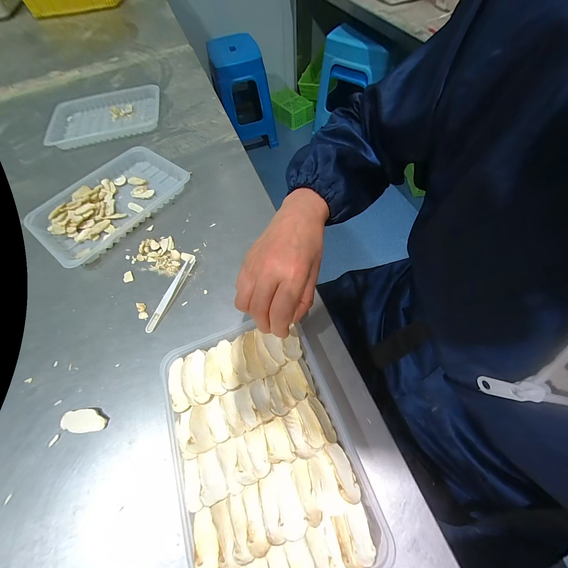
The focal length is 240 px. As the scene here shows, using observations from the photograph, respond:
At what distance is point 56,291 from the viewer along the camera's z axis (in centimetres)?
35.2

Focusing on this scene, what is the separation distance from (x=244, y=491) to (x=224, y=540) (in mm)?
34

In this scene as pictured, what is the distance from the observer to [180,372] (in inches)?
10.27

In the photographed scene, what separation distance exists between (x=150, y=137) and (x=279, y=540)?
63.3 centimetres

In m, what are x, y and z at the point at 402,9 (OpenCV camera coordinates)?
(0.420, -0.967, 0.865)

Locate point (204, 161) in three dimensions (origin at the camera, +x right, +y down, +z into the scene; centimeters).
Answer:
(-14.9, -22.8, 45.7)

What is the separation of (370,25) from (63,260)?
1169mm

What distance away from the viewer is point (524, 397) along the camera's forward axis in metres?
0.13

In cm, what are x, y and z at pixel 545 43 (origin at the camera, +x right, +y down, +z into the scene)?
(12.7, -11.7, 11.9)

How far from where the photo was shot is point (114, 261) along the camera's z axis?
14.45 inches

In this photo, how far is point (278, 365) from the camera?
25.9 cm

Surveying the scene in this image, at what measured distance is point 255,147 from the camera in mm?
1494

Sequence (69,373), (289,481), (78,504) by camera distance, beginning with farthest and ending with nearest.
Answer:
(69,373) → (78,504) → (289,481)

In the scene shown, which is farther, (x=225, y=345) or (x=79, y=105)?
(x=79, y=105)

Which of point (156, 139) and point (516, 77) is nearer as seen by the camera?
point (516, 77)

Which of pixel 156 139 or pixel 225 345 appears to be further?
pixel 156 139

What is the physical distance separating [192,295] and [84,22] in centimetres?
100.4

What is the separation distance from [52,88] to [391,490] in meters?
1.02

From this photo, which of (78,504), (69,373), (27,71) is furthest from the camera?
(27,71)

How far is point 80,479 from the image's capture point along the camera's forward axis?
9.84 inches

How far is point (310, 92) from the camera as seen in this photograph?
1473mm

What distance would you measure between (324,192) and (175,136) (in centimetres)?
40.5

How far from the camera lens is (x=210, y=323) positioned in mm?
315
